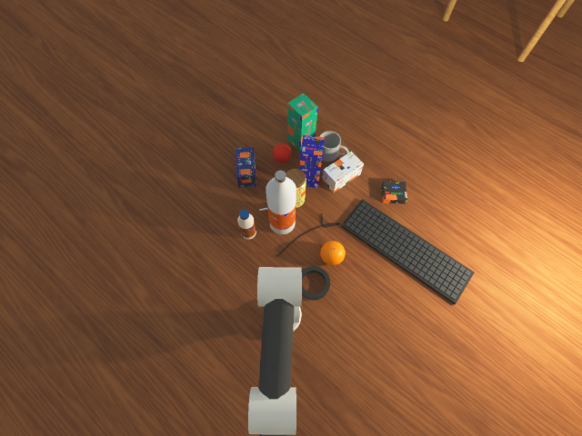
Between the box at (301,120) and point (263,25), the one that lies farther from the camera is point (263,25).
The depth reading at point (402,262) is 1.24 meters.
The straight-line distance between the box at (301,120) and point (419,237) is 0.56 meters.
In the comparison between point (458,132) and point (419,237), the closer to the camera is point (419,237).
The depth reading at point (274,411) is 0.76 meters.
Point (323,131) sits 1.49 meters from the camera.
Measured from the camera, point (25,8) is 1.78 meters away.
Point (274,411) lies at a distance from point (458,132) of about 1.23 meters.
